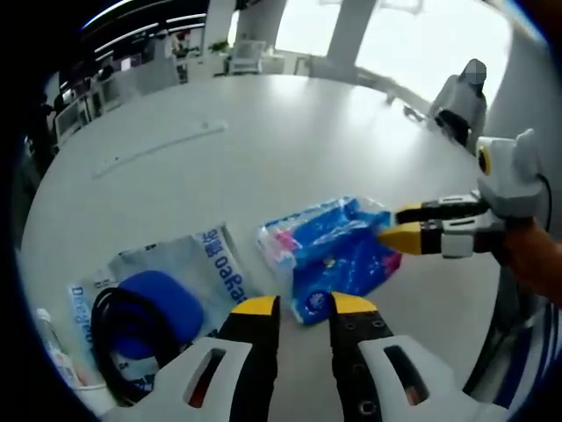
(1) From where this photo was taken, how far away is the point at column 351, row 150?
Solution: 33 cm
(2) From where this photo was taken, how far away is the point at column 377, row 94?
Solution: 101 cm
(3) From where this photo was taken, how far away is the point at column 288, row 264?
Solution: 13 cm
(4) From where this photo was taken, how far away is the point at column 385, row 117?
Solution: 59 cm
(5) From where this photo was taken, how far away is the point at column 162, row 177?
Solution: 21 cm
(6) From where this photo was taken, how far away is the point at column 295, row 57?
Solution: 233 cm
